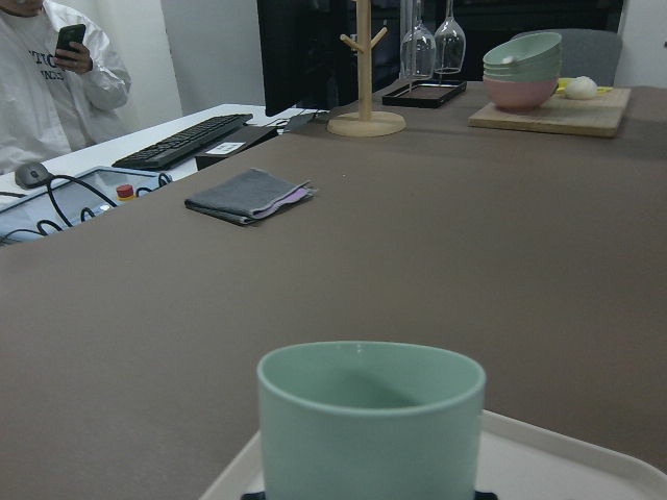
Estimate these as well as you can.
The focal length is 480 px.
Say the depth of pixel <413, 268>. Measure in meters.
The estimated depth of pixel <413, 268> from the camera is 0.451 m.
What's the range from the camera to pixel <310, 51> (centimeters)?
The range from the camera to pixel <310, 51> is 104.1 cm.
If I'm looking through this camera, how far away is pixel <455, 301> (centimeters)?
In camera coordinates, pixel <455, 301> has a depth of 40.0 cm.
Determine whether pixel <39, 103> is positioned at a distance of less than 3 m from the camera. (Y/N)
Y
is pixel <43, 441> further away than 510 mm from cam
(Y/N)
N
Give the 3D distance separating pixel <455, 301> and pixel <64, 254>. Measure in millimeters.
A string stretched from pixel <455, 301> to pixel <64, 254> would measure 411 mm.
